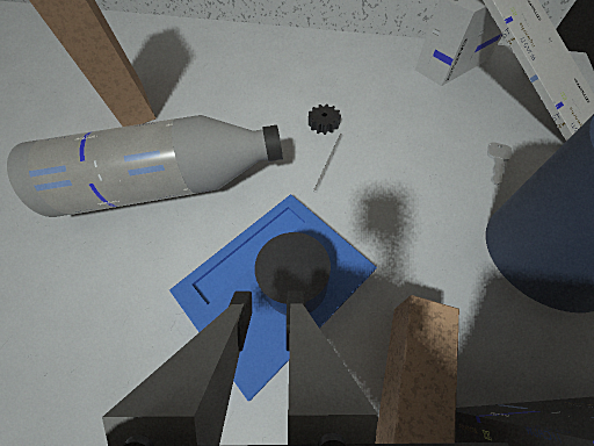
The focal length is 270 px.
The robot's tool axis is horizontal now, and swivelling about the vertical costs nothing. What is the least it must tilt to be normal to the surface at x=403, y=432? Roughly 89°.
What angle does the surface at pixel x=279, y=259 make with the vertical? Roughly 90°.
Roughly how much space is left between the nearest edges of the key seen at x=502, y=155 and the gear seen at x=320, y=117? Roughly 14.8 centimetres.
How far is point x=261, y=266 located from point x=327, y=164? Roughly 13.6 centimetres.
